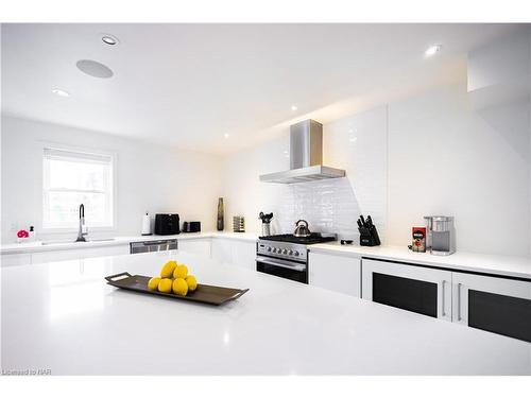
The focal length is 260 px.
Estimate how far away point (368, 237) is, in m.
2.611
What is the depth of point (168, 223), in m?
3.893
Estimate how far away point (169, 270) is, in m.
1.077
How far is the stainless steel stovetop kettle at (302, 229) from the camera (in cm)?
325.6
